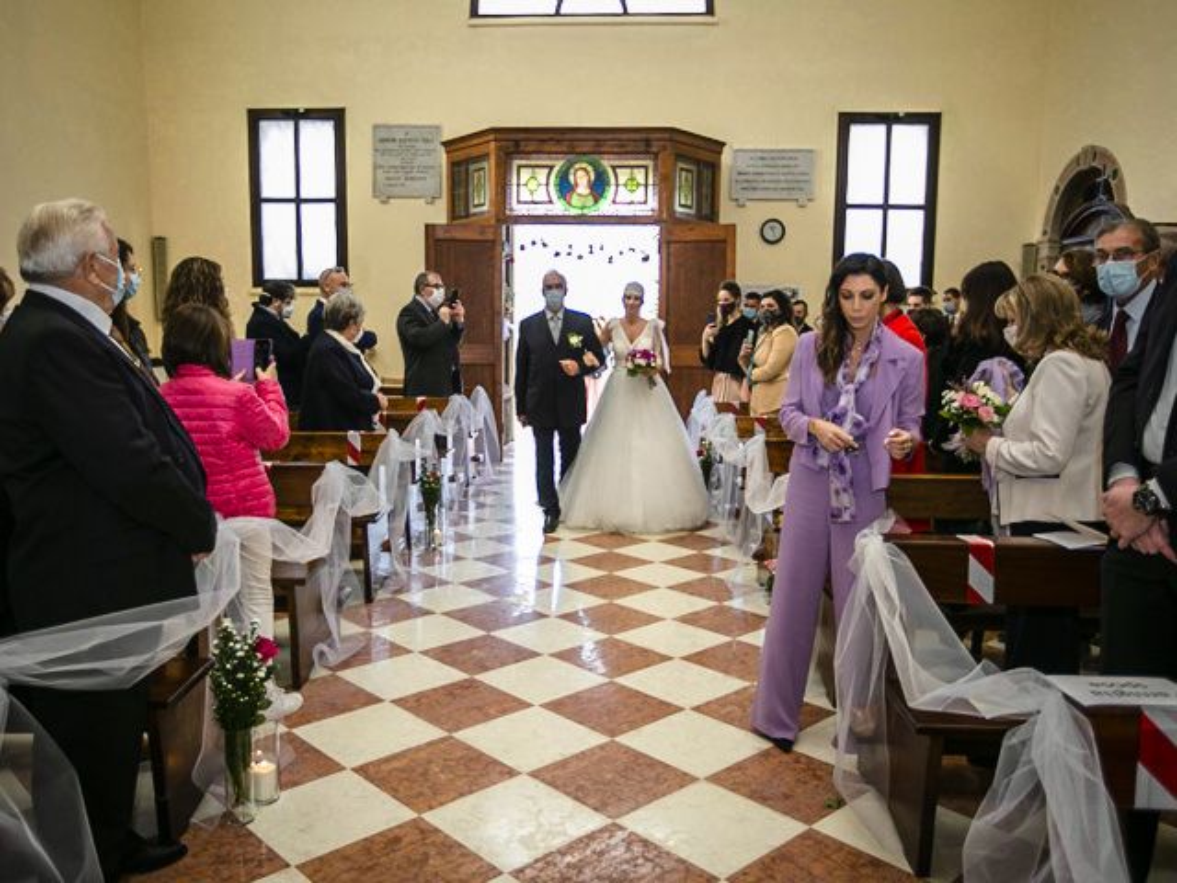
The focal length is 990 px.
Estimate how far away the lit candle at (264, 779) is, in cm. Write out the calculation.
Edges: (259, 752), (260, 806)
Real span ≈ 16.0 cm
Span in pixels = √((260 - 259)² + (806 - 752)²) = 54 px
Distance = focal length × real span / span in pixels = 990 × 16.0 / 54 = 293.3 cm
